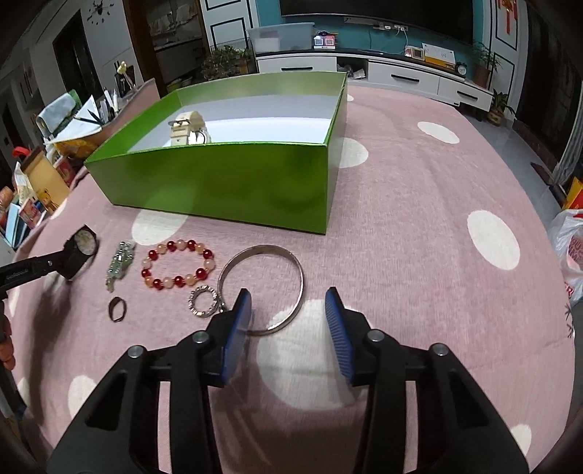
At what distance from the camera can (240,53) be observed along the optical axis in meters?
1.36

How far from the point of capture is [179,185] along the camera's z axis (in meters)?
0.16

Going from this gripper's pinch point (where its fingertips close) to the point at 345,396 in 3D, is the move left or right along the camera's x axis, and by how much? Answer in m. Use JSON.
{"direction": "right", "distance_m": 0.031}

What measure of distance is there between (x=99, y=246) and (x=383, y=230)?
0.29 meters

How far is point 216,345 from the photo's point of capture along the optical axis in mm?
74

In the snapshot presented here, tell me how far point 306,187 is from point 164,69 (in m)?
3.31

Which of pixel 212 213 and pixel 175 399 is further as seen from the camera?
pixel 212 213

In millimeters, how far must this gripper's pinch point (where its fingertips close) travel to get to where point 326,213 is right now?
60

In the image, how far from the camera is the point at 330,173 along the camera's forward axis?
0.433 ft

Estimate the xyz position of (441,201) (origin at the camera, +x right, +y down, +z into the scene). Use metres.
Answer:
(0.145, -0.034, 0.175)

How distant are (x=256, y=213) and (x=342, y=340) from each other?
0.366 feet

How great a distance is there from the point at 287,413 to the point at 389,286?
0.10 m

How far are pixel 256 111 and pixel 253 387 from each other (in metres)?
0.33

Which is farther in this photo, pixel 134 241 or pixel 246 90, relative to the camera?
pixel 246 90

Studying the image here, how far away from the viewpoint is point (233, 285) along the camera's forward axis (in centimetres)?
14.8

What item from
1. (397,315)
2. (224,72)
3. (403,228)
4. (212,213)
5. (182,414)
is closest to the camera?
(182,414)

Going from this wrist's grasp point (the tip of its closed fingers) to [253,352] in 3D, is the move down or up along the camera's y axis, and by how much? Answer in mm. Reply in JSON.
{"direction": "down", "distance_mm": 32}

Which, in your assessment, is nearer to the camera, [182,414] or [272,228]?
[182,414]

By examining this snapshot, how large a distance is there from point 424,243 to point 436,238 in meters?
0.01

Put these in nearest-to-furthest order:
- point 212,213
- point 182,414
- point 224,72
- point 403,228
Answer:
point 182,414
point 403,228
point 212,213
point 224,72

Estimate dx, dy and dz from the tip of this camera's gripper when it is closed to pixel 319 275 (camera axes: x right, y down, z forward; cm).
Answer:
(1.9, -1.1, 1.7)

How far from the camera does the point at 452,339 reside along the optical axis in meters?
0.10

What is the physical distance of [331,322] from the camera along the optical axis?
4.27 inches

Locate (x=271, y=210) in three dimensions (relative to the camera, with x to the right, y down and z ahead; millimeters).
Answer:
(-12, -18, 157)

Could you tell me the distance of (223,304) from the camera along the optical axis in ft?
0.45

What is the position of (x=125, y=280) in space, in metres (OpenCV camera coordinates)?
(-0.143, 0.038, 0.157)

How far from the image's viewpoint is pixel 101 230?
20.2 centimetres
